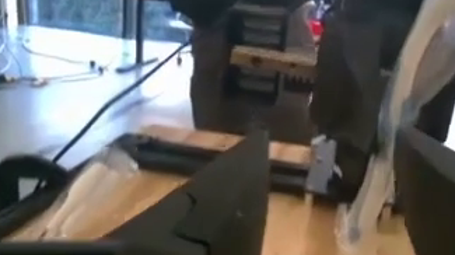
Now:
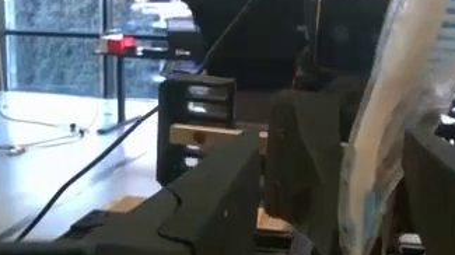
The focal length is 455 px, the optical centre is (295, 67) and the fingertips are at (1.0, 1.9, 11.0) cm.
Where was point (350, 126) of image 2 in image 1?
[393, 55]
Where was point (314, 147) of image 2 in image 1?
[357, 70]
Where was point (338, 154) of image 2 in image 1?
[379, 80]
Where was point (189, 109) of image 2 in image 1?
[246, 36]
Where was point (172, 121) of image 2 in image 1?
[233, 44]
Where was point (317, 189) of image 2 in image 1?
[359, 104]
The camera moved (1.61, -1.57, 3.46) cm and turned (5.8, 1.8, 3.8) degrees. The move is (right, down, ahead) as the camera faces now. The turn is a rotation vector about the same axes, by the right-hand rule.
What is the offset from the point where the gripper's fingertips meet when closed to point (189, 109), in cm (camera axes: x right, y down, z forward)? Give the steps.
In image 1: (246, 36)
Lens distortion: small
With the camera's turn undone = (246, 36) rotated by (-5.8, -1.8, -3.8) degrees = (231, 86)
Shift in x = 231 - 189 = 42 px
Pixels from centre = 231 - 295 = -64 px
Depth = (focal length * move right - pixels from centre * move ahead) / shift = (455 * 1.61 - (-64) * 3.46) / 42 = (732.55 - (-221.44)) / 42 = 953.99 / 42 = 22.7 cm
Right of the camera = (x - centre x) * depth / focal length = (189 - 295) * 22.7 / 455 = -5.3 cm
Down from the camera = (y - centre y) * depth / focal length = (109 - 67) * 22.7 / 455 = 2.1 cm
Offset = (right, down, depth) - fingertips = (-5.3, 2.1, 22.7) - (1.0, 1.9, 11.0) = (-6.3, 0.2, 11.7) cm
If I closed now, would that point be between the fingertips? no
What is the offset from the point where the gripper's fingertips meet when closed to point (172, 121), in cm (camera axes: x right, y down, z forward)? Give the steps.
In image 1: (233, 44)
Lens distortion: small
With the camera's turn undone = (233, 44) rotated by (-5.8, -1.8, -3.8) degrees = (218, 95)
Shift in x = 218 - 172 = 46 px
Pixels from centre = 218 - 295 = -77 px
Depth = (focal length * move right - pixels from centre * move ahead) / shift = (455 * 1.61 - (-77) * 3.46) / 46 = (732.55 - (-266.42)) / 46 = 998.97 / 46 = 21.7 cm
Right of the camera = (x - centre x) * depth / focal length = (172 - 295) * 21.7 / 455 = -5.9 cm
Down from the camera = (y - centre y) * depth / focal length = (121 - 67) * 21.7 / 455 = 2.6 cm
Offset = (right, down, depth) - fingertips = (-5.9, 2.6, 21.7) - (1.0, 1.9, 11.0) = (-6.9, 0.7, 10.7) cm
If I closed now, would that point be between the fingertips? no
